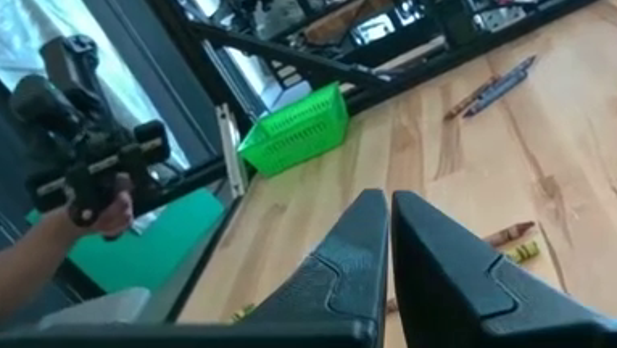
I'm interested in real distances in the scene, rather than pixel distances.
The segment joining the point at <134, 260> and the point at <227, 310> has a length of 1692 millimetres.
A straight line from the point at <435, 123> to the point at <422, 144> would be 42 millimetres long.
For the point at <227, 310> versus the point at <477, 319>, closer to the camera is the point at <477, 319>.
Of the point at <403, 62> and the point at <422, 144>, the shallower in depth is the point at <422, 144>.
